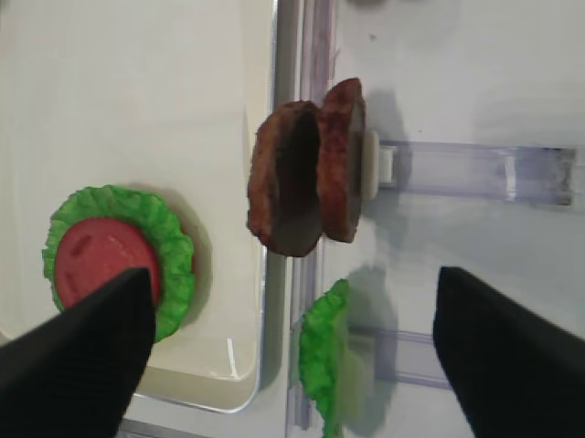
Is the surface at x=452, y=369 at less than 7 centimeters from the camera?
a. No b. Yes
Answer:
a
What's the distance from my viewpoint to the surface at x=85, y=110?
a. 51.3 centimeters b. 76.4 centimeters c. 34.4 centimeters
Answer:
c
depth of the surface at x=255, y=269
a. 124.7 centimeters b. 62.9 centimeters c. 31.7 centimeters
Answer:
c
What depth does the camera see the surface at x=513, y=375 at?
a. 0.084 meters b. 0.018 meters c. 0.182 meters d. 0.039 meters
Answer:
a
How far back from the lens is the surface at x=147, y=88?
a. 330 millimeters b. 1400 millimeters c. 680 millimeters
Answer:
a
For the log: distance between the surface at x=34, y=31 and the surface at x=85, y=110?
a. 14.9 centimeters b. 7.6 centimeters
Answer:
b
